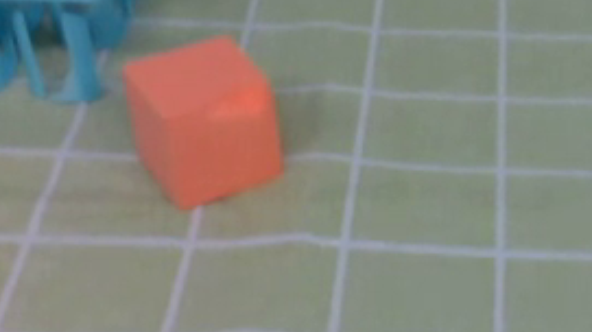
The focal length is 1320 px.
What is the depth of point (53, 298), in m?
0.378
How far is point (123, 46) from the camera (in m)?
0.466
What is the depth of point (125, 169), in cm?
42.0
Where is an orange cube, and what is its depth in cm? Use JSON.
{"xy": [202, 105], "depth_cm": 38.8}
